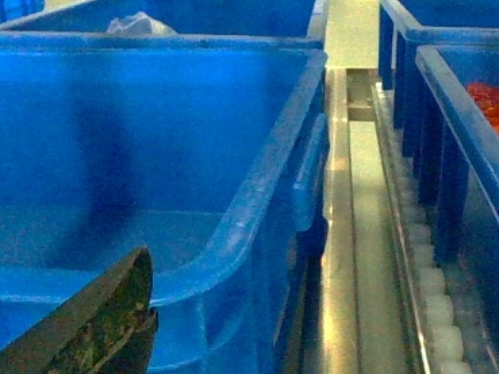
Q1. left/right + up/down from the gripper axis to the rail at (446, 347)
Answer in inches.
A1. Right by 3.0 in / down by 10.2 in.

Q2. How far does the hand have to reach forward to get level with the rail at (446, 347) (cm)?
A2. Around 19.3 cm.

